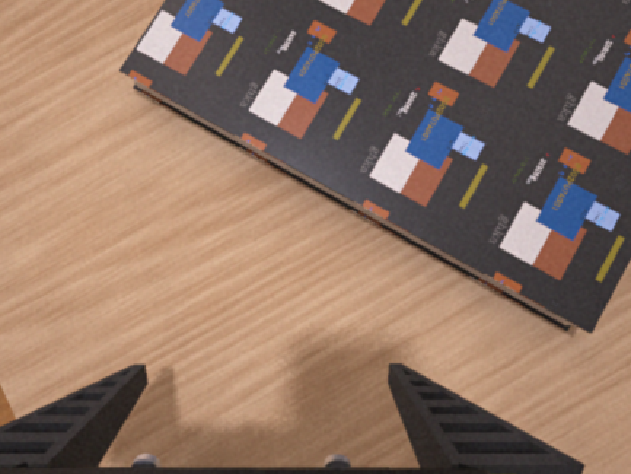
the book at [453, 86] horizontal side vs hand: Right
the spot at pixel [397, 19] left-right relation to gripper: Right
tool-frame up/down offset to the book at [453, 86]: Up: 3.7 inches
